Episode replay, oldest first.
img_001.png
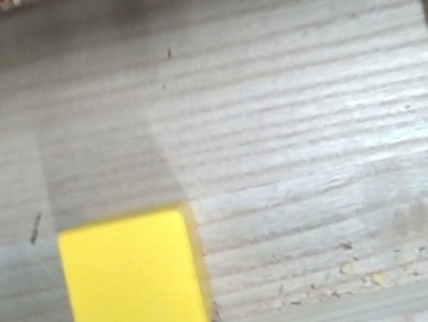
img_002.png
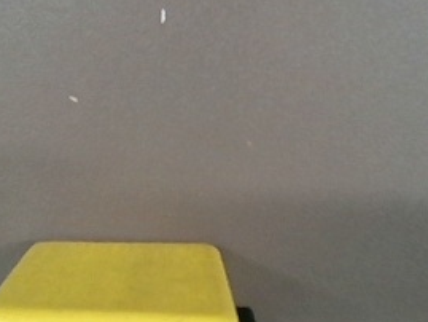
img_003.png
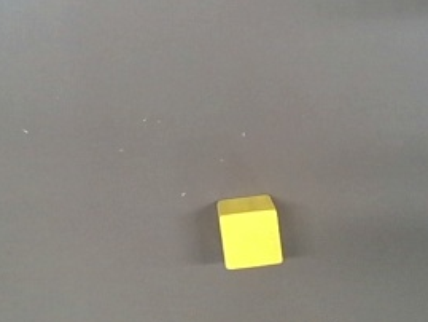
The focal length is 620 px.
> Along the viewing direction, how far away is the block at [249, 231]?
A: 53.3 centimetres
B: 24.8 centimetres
A
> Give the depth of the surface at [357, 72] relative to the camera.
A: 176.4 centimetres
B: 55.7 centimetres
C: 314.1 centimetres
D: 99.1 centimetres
B
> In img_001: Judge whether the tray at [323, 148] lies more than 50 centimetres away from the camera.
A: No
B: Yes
A
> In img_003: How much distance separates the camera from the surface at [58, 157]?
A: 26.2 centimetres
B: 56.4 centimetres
B
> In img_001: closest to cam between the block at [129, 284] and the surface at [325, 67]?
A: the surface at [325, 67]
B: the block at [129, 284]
B
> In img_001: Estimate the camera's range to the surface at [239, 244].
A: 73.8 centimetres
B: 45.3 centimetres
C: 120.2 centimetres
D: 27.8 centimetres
D
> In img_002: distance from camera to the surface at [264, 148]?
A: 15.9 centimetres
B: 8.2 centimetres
A
